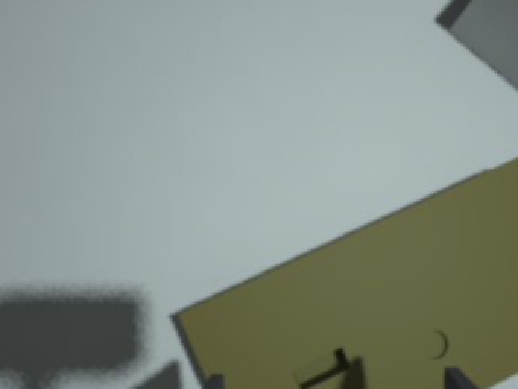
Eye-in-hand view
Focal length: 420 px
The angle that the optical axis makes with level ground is 79 deg.
